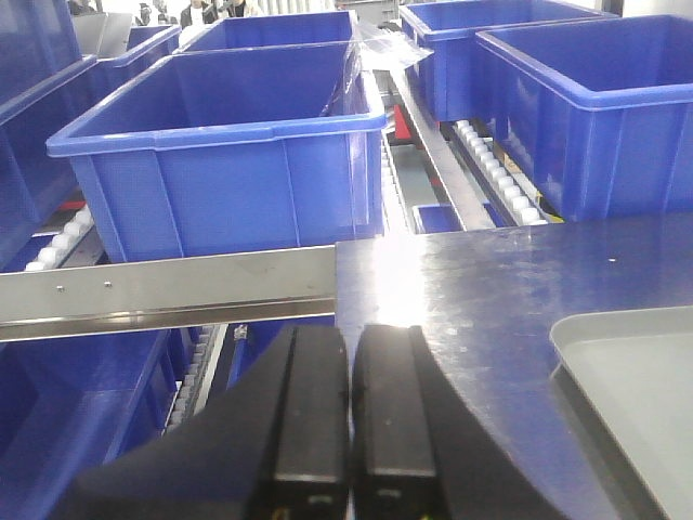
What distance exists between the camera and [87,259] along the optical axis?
0.667m

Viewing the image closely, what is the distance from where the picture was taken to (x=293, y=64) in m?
0.933

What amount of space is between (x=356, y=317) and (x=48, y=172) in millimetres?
542

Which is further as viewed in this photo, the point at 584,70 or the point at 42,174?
the point at 584,70

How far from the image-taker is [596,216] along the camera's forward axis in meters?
0.614

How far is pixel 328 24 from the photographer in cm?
117.6

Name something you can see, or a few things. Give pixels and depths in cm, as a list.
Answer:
- shelf rail (164, 290): 65.8 cm

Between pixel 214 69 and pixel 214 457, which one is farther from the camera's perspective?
pixel 214 69

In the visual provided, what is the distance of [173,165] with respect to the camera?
1.866ft

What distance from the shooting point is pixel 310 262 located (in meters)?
0.639

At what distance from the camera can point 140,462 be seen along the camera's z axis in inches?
2.75

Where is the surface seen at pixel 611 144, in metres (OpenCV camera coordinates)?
(0.293, -0.097, 0.570)

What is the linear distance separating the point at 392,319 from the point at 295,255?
8.54 inches

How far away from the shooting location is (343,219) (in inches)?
24.12

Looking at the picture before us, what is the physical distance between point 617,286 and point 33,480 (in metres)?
1.131

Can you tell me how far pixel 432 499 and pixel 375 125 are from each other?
1.618ft

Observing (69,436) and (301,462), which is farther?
(69,436)

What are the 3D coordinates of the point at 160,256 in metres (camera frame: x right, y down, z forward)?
(-0.206, 0.024, 0.640)
